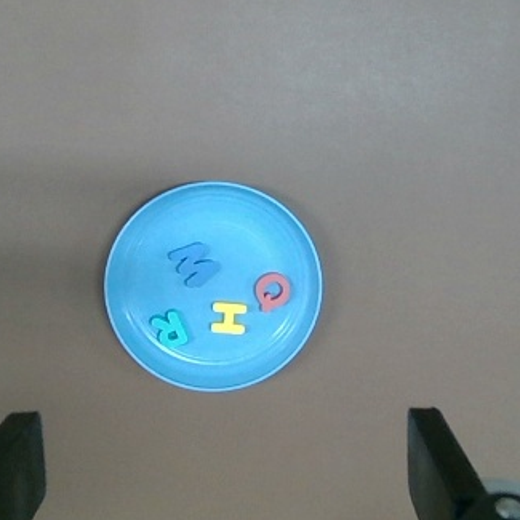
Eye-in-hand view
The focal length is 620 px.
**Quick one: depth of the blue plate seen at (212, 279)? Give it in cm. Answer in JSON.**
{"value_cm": 57.9}

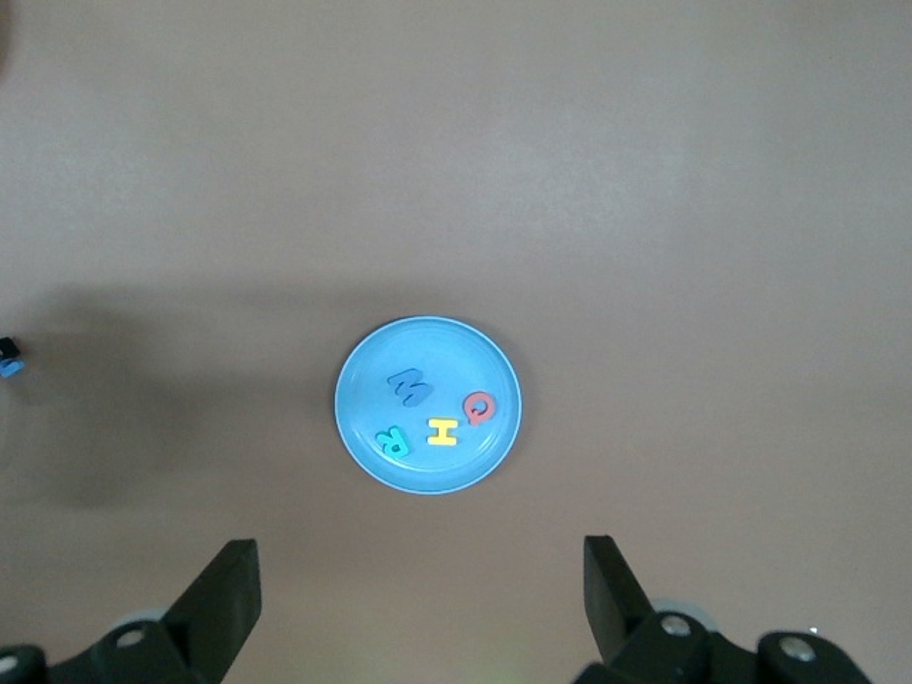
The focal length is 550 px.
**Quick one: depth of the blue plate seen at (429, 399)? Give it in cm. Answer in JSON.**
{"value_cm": 60.0}

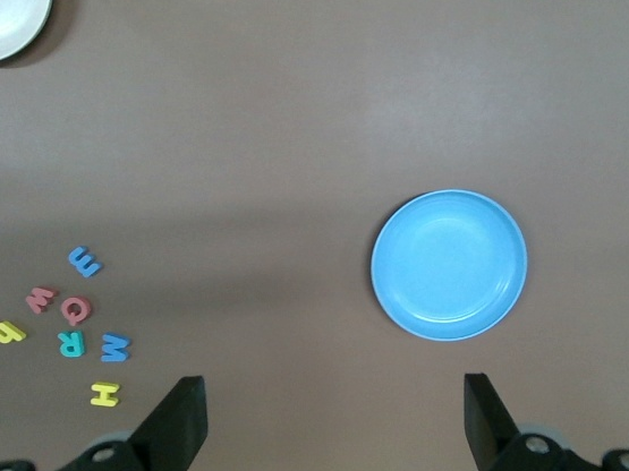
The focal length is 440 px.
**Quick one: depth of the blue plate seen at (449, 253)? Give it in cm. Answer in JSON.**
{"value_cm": 56.9}

